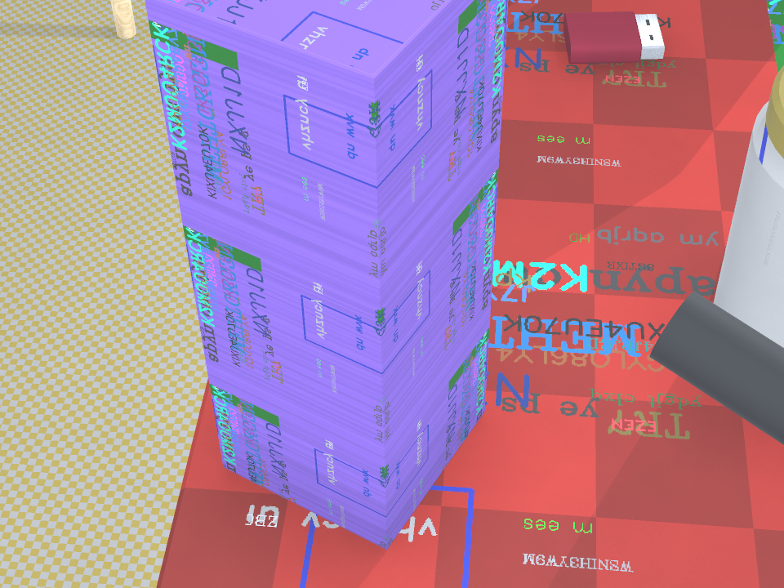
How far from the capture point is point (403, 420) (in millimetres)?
448

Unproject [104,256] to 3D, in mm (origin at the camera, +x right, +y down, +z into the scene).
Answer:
(-353, -47, 1693)

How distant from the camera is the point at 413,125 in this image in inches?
14.46

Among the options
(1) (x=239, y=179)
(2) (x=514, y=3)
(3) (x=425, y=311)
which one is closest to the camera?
(1) (x=239, y=179)

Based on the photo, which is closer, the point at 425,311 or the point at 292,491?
the point at 425,311

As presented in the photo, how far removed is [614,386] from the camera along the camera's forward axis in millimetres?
536

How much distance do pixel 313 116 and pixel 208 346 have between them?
0.13m

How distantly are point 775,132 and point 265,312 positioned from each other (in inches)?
7.04

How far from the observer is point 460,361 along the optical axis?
478 millimetres

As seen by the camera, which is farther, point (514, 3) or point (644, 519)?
point (514, 3)

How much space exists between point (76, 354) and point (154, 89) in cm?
49.4

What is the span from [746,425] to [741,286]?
5.8 centimetres

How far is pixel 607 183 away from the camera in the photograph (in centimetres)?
61.8

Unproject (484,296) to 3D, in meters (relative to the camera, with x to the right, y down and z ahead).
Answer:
(0.032, 0.001, 0.474)

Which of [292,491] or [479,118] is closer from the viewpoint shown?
[479,118]

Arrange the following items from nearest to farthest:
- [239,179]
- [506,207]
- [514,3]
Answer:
[239,179]
[506,207]
[514,3]

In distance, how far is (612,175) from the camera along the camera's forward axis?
2.039ft

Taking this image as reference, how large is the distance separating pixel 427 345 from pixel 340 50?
12.8 cm

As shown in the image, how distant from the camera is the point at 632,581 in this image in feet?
1.56

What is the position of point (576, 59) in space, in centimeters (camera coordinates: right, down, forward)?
(9.0, -11.5, 67.4)

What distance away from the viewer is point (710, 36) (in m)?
0.69

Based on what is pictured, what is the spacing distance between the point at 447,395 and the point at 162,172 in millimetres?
1371

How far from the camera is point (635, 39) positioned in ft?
2.21
